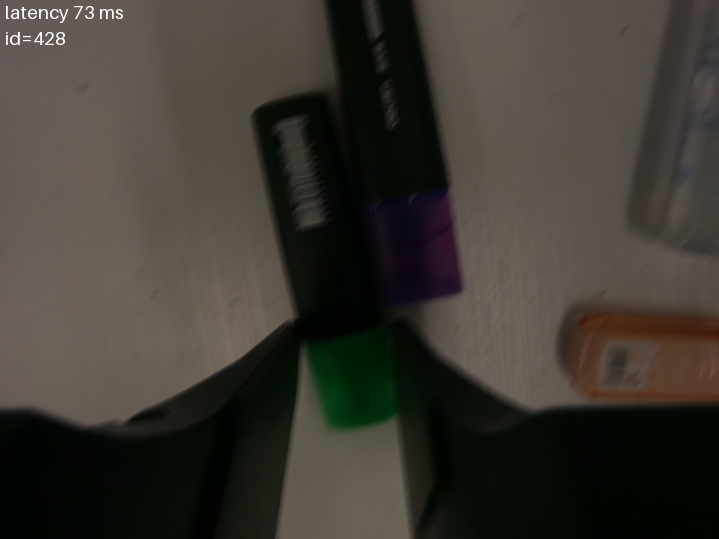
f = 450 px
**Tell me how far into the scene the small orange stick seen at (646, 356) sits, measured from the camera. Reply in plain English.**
Its depth is about 5.3in.

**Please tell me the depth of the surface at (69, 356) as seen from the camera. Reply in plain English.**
That's 6.4in.

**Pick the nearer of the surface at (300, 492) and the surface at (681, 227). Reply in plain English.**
The surface at (681, 227).

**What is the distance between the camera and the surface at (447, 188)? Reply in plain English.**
About 5.2in from the camera.

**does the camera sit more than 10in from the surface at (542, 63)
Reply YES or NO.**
NO

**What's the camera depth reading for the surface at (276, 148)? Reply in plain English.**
The camera is 5.2in from the surface at (276, 148).

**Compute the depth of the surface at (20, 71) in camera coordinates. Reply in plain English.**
Estimated at 5.6in.

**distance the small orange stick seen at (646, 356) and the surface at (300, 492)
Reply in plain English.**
Around 5.1in.

